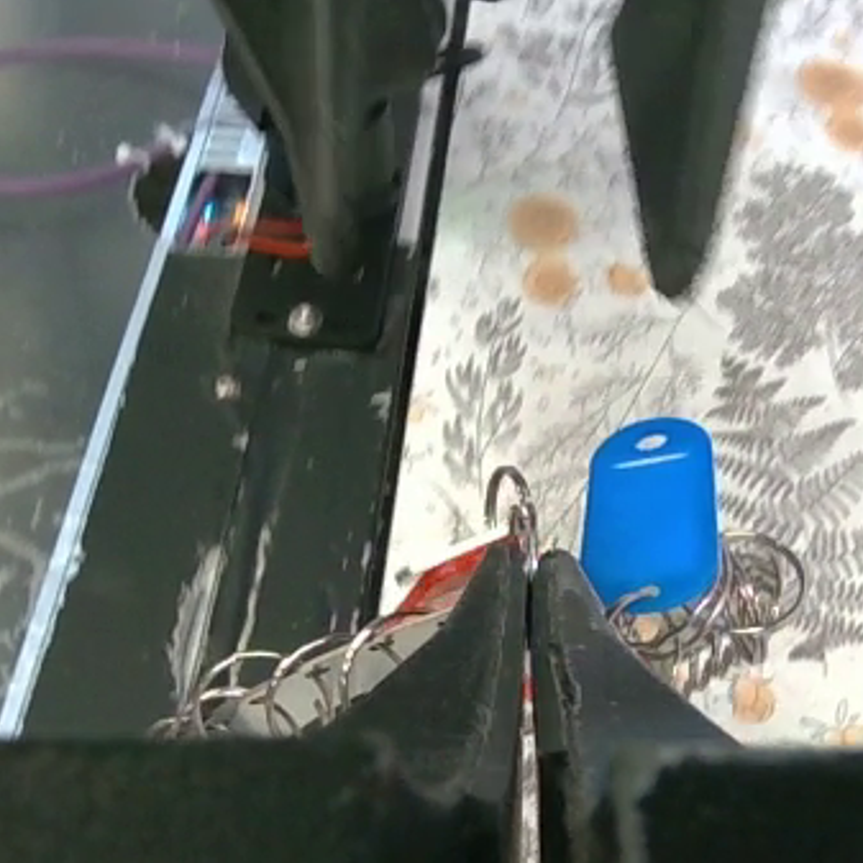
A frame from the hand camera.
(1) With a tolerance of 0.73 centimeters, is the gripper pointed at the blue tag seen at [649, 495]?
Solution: nope
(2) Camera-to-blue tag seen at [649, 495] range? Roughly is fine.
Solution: 16 centimeters
